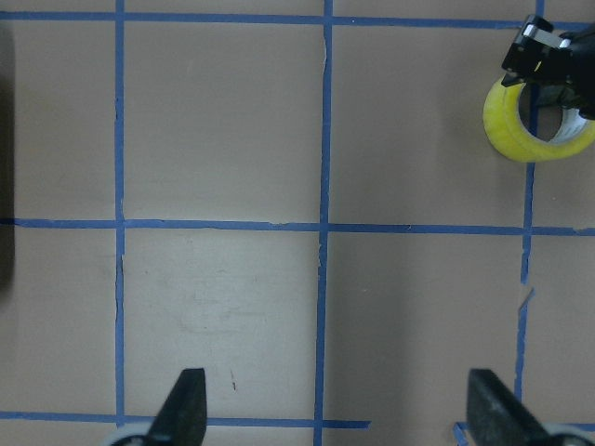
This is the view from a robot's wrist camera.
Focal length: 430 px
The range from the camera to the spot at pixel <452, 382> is 51.8 cm.
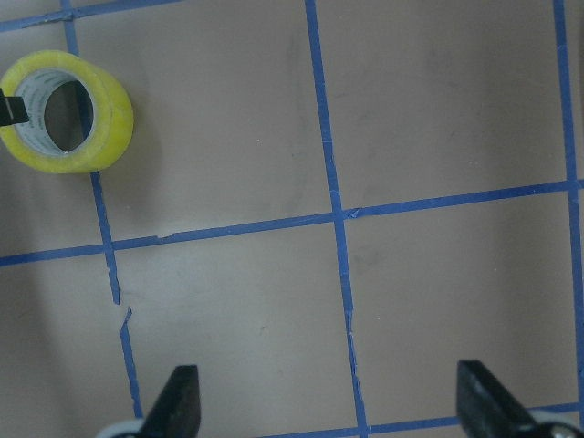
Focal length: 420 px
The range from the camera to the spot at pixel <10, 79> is 38.3 cm.
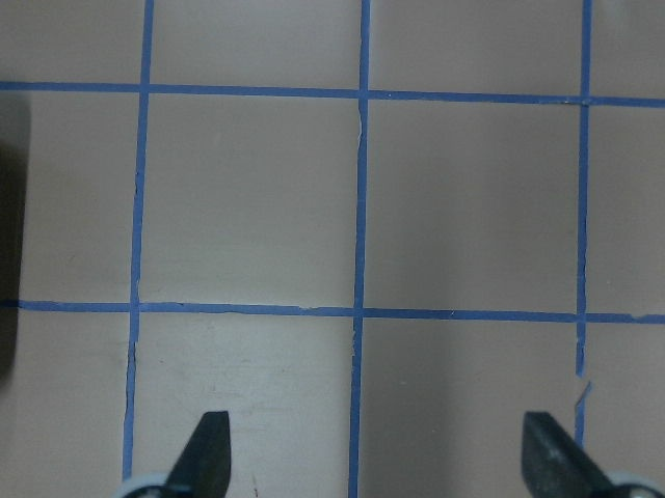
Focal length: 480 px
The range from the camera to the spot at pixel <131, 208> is 51.8 cm.
